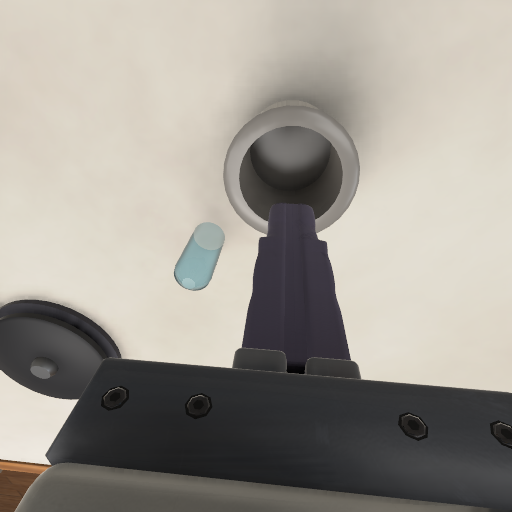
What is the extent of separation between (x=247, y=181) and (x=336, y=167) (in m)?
0.073

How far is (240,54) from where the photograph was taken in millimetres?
265

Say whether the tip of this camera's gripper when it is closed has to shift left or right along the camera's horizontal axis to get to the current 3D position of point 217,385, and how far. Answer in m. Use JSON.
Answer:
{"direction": "left", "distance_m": 0.025}

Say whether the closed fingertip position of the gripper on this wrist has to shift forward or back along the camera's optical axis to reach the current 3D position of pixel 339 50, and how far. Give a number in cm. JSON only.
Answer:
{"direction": "forward", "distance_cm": 9.1}

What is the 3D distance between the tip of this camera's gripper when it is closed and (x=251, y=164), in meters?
0.150

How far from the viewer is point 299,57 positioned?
0.262 metres

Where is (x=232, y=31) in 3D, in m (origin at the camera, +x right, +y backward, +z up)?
(-0.019, -0.257, 0.181)

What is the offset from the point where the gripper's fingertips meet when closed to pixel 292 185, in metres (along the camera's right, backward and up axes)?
(0.017, -0.144, 0.049)

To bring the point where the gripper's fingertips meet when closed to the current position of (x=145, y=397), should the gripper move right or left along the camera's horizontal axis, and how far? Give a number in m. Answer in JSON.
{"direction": "left", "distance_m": 0.038}

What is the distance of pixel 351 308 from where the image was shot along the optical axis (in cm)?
39.8

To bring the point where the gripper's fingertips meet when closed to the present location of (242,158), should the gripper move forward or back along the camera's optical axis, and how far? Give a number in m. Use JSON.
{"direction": "forward", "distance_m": 0.058}

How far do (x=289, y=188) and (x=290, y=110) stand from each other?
4.38 inches

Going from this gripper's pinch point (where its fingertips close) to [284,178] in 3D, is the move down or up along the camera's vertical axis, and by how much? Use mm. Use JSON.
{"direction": "up", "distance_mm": 55}

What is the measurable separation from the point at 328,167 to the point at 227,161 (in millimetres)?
107

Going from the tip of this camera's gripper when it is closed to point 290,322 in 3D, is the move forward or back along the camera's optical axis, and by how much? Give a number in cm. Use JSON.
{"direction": "back", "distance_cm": 7.7}

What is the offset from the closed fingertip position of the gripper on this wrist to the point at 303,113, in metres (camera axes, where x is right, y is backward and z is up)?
(0.012, -0.039, 0.072)

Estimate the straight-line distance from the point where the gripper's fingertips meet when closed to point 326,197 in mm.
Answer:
102

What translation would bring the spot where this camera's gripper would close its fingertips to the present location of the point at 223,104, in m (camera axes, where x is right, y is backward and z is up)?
(-0.047, -0.120, 0.116)

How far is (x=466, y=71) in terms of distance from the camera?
257mm

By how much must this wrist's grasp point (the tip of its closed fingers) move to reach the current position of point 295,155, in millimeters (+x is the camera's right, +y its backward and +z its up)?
(18, -129, 73)
